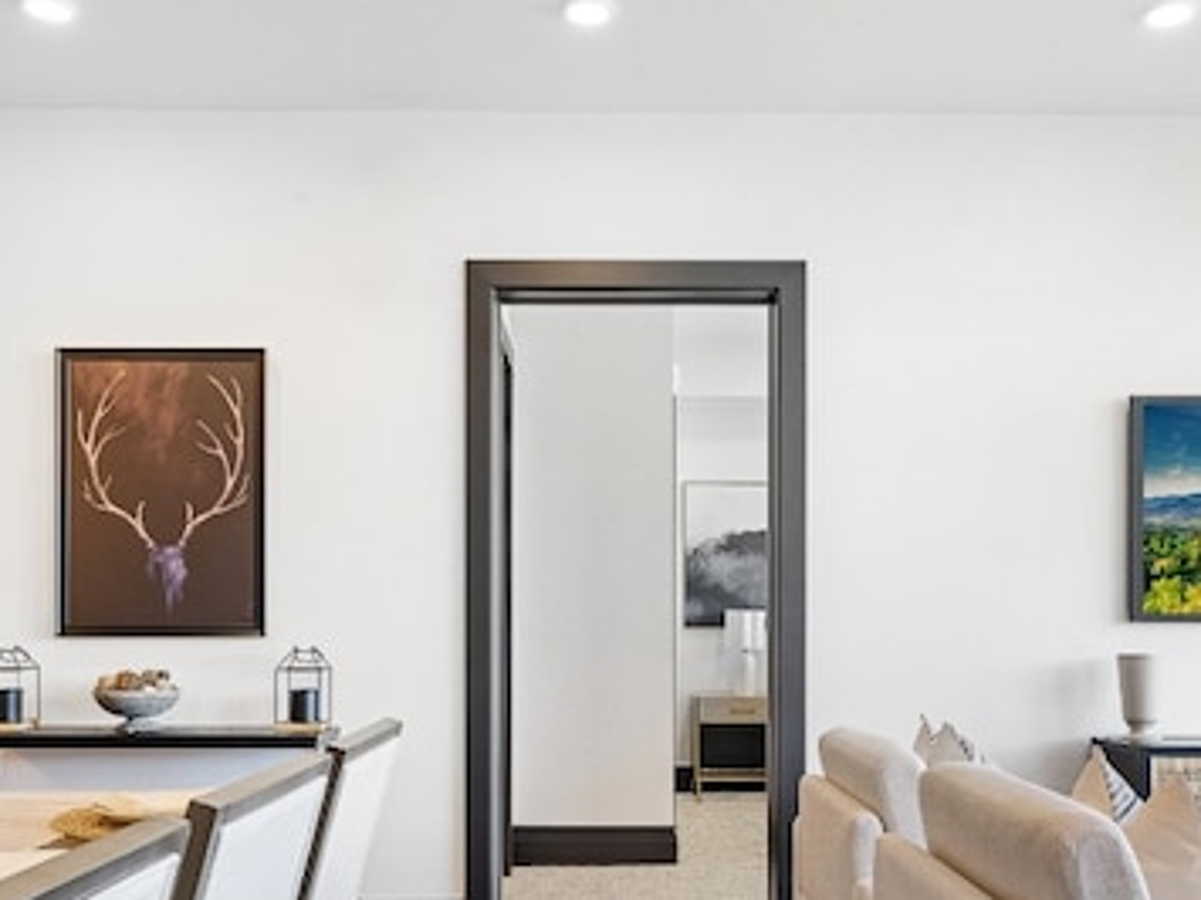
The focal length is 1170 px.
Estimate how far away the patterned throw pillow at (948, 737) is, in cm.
249.0
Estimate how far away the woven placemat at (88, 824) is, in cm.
195.3
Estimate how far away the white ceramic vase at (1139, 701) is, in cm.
353.7
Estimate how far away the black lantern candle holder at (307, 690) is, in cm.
364.1
